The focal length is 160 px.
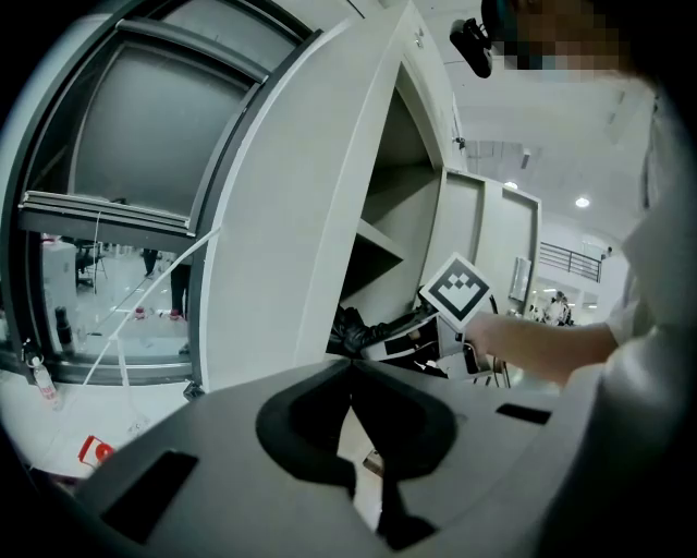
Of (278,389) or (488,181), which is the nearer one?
(278,389)

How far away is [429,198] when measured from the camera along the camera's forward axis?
33.0 cm

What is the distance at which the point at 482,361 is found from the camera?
172mm

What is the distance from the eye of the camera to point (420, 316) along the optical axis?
0.204m

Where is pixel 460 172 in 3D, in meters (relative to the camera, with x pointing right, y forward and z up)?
(0.245, 0.284, 0.232)

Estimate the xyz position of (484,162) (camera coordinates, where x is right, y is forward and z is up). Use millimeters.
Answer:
(4017, 3443, 3425)

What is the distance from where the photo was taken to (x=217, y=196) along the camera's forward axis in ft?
1.629

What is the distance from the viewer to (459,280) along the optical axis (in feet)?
0.541

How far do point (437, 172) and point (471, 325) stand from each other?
0.336 meters

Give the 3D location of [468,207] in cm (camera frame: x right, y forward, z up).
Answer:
(25.6, 28.9, 15.1)

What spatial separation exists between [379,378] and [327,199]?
0.108 m

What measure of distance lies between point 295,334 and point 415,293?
0.958 ft

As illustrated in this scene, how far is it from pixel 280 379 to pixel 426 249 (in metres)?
0.346

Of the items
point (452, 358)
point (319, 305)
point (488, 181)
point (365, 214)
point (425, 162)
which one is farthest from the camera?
point (365, 214)

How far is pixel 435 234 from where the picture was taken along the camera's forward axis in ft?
1.040

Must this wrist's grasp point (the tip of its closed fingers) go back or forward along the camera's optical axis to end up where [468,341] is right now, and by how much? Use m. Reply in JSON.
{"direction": "forward", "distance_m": 0.070}

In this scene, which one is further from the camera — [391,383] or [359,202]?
[359,202]

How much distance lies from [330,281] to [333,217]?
0.043 m

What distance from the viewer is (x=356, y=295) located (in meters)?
0.426

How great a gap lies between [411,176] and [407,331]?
370 mm

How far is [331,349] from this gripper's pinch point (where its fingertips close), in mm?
169

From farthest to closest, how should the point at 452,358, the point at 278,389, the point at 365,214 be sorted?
the point at 365,214 > the point at 452,358 > the point at 278,389

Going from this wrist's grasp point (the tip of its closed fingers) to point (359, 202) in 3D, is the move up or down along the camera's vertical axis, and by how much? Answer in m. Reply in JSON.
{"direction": "up", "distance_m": 0.110}

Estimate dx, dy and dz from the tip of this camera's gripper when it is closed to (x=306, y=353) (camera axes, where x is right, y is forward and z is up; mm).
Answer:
(-38, 0, -1)

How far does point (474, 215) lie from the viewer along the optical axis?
285mm

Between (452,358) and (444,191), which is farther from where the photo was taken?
(444,191)

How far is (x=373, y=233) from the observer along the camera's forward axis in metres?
0.241
